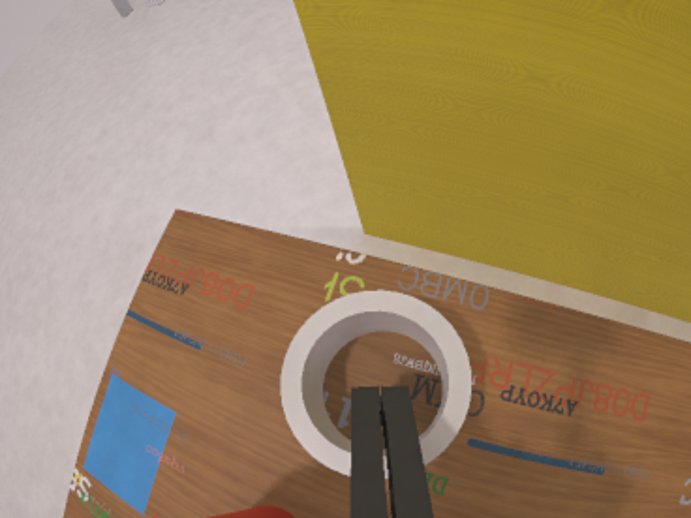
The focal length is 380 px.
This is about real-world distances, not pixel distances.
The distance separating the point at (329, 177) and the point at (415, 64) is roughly 653 mm.
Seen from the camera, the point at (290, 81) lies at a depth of 1303 mm.
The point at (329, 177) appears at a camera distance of 1085 mm.
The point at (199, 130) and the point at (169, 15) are 1265 mm apart.
